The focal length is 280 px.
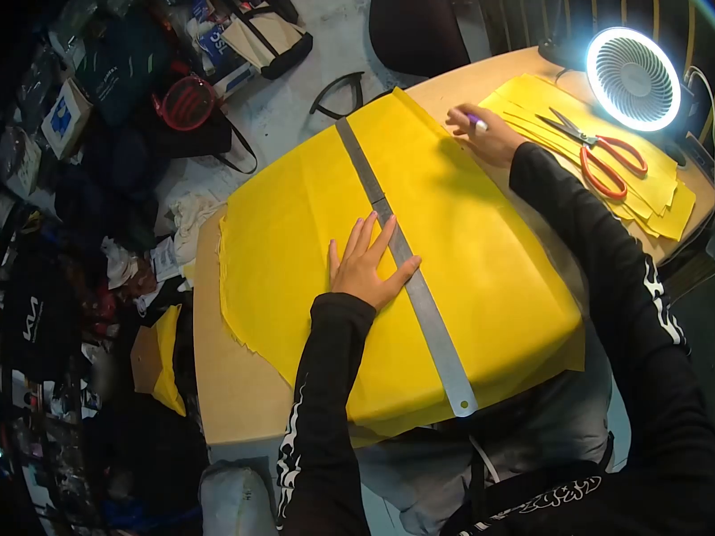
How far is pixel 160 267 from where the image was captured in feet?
4.339

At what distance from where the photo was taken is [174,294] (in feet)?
4.591

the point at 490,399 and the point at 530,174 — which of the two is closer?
the point at 530,174

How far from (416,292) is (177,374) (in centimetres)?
132.4

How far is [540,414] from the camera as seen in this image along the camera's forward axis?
39.3 cm

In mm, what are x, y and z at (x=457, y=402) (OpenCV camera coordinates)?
(109, 150, 265)

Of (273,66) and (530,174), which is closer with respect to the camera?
(530,174)

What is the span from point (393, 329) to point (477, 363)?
113 millimetres

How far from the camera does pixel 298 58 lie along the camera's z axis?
0.842 metres

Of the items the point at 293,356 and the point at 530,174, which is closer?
the point at 530,174

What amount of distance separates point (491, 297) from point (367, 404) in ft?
0.655

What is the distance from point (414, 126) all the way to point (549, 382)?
0.605m

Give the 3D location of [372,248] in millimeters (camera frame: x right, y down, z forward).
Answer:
(20, -26, 374)

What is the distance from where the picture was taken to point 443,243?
1.149ft

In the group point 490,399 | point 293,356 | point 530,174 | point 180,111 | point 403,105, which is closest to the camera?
point 530,174

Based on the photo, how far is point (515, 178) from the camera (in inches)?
11.87

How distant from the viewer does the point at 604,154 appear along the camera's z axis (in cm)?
26.3

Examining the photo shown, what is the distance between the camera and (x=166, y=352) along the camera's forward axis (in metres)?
1.079

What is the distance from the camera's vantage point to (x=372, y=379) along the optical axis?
323mm

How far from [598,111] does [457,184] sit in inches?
13.44

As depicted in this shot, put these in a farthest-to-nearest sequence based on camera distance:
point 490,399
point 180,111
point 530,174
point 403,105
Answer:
point 180,111, point 403,105, point 490,399, point 530,174

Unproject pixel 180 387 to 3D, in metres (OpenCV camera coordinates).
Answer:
(-0.908, 0.590, 1.080)

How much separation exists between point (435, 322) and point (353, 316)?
0.099 m
